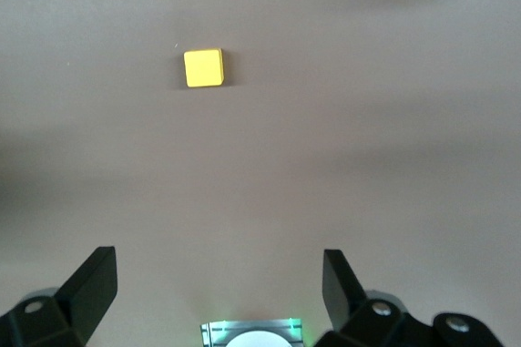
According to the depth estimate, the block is 19.7 in from the camera.
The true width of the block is 2.1 in.
